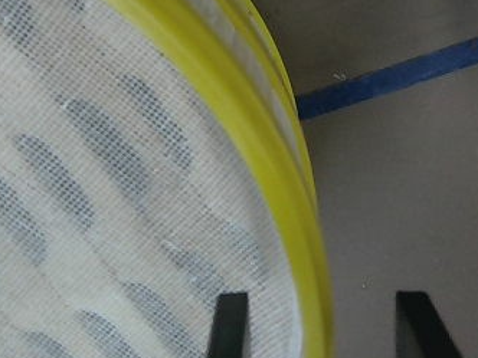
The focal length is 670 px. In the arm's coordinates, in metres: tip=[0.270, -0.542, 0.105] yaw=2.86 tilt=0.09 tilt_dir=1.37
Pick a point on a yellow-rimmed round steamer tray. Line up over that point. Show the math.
Yellow-rimmed round steamer tray: pixel (59, 157)
Where the gripper would land: (321, 332)
Offset right in the picture ≈ -0.064 m
Offset up in the picture ≈ 0.041 m
Picture right, in the arm's axes = (cos(yaw), sin(yaw)) = (cos(2.86), sin(2.86)) = (-0.961, 0.278)
Picture up, in the arm's axes = (-sin(yaw), cos(yaw)) = (-0.278, -0.961)
Move = offset right × picture right + offset up × picture up = -0.064 × (-0.961, 0.278) + 0.041 × (-0.278, -0.961) = (0.050, -0.057) m
New position = tip + move = (0.270, -0.542) + (0.050, -0.057) = (0.320, -0.599) m
Length of the move = √(0.050² + (-0.057)²) = 0.076 m
Lined up to begin with (within 0.02 m)? 0.076 ≥ 0.02, so no
